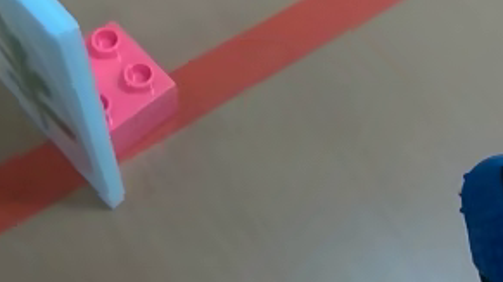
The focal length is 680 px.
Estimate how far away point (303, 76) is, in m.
0.239
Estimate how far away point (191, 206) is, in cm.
21.8
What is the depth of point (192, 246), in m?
0.213
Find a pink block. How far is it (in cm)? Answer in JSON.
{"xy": [139, 92], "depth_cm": 21.0}
